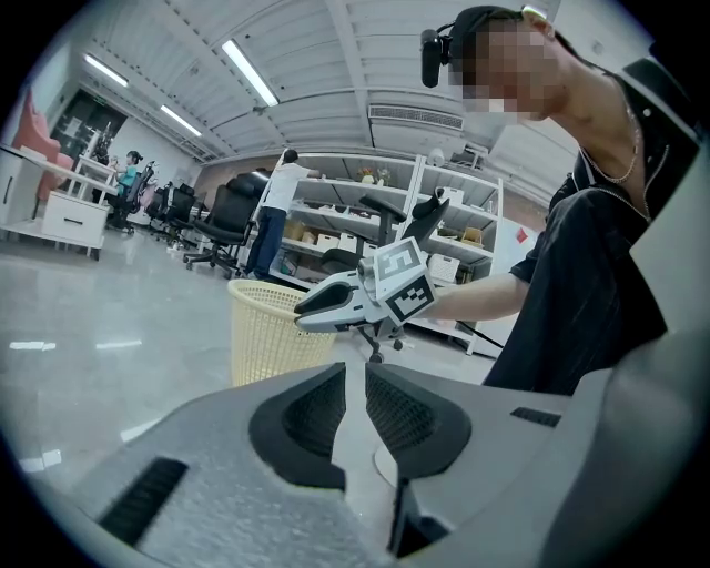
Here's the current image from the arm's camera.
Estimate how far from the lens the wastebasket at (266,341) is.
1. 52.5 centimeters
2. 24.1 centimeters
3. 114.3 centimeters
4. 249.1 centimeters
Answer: 2.
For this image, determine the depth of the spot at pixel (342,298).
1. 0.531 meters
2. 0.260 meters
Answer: 2.
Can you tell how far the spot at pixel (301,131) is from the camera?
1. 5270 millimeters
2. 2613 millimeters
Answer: 2.
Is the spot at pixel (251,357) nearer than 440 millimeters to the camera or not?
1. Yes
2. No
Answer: 1.
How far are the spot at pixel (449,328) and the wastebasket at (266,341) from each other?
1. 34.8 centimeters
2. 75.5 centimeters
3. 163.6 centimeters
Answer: 3.
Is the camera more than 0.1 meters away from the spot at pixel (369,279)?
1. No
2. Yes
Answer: 2.
